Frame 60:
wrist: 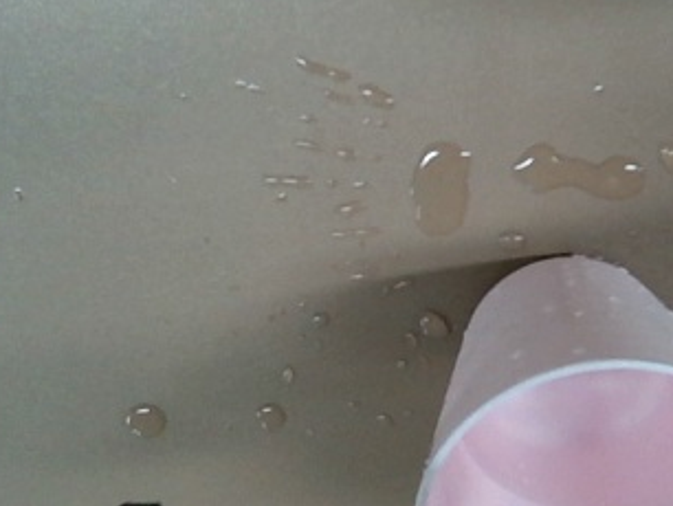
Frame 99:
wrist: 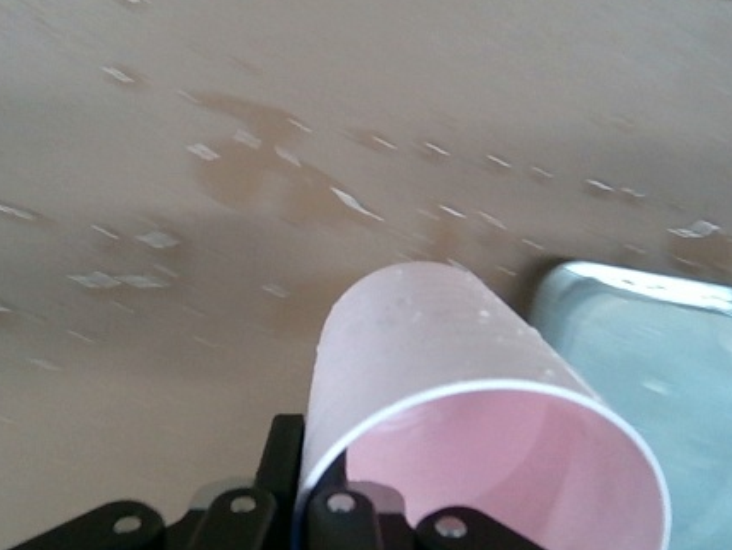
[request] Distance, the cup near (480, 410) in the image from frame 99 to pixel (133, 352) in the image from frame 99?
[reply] I get 20.7 centimeters.
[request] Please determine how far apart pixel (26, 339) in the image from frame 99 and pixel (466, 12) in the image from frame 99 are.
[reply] It comes to 26.9 centimeters.
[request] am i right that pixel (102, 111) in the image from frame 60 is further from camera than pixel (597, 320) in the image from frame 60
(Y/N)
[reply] Y
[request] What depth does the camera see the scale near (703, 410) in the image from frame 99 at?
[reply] Close to 33.0 centimeters.
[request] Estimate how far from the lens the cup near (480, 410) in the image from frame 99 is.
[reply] Looks like 19.9 centimeters.
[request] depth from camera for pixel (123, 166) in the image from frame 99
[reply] It's roughly 30.8 centimeters from the lens.
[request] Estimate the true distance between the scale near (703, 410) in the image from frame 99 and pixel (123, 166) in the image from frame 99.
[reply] My estimate is 30.4 centimeters.
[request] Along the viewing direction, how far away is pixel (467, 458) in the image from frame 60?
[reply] It's about 21.9 centimeters away.
